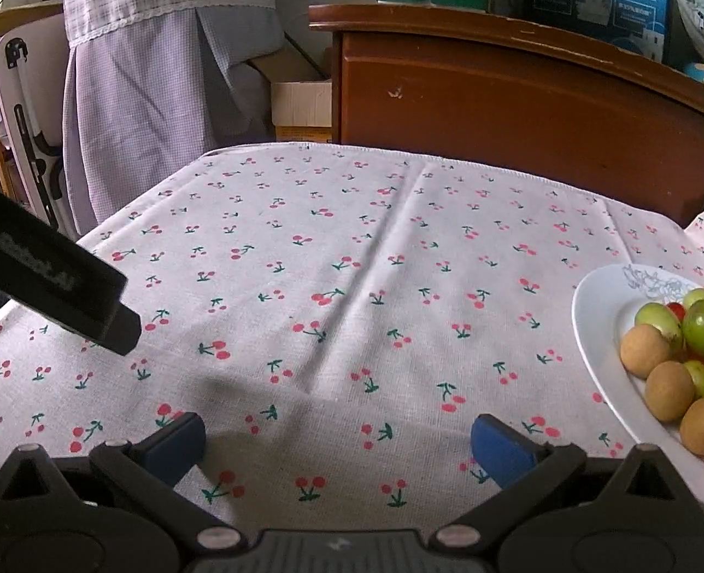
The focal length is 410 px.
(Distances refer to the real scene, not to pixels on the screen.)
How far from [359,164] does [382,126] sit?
2.58 inches

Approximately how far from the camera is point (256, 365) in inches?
7.18

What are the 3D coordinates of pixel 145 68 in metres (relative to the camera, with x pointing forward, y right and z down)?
(0.494, -0.305, -0.338)

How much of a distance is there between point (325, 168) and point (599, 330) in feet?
0.97

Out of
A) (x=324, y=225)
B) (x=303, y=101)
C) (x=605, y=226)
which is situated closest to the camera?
(x=324, y=225)

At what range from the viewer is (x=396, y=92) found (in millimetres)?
402

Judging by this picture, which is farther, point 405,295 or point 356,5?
point 356,5

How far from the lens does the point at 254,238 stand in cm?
28.2

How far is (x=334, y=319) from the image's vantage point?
0.693ft

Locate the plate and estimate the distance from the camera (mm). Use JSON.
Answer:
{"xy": [600, 311], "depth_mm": 208}

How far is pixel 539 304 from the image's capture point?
0.757 feet

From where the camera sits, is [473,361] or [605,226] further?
[605,226]

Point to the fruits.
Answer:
(698, 370)

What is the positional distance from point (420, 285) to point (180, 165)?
1.620 ft

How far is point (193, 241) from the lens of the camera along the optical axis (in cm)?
27.8

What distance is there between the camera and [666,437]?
0.440ft

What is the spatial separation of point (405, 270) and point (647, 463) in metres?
0.19

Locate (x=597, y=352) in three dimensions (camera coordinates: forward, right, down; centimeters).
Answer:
(17.6, 12.3, 3.0)

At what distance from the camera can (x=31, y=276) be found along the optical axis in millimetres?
76
